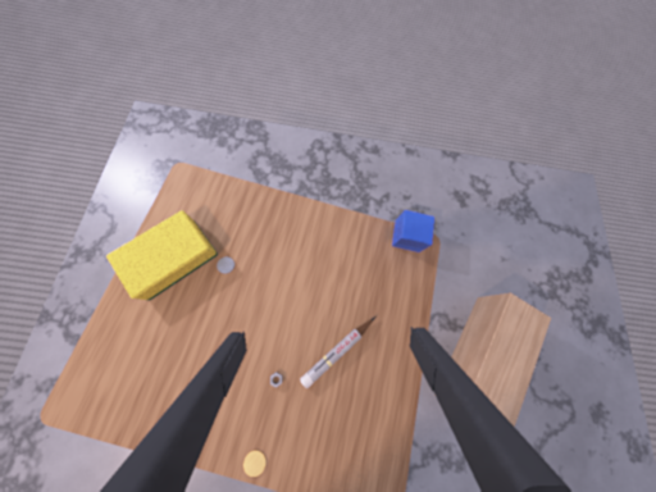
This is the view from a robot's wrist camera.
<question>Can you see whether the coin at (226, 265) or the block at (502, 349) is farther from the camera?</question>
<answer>the coin</answer>
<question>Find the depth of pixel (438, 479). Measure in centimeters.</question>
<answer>27.0 centimeters</answer>
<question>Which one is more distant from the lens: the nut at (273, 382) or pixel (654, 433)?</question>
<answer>pixel (654, 433)</answer>
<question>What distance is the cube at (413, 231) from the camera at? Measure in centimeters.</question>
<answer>30.8 centimeters</answer>
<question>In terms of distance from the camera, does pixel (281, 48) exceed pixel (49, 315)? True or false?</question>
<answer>true</answer>
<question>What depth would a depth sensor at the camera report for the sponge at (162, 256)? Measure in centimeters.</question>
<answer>28.1 centimeters</answer>
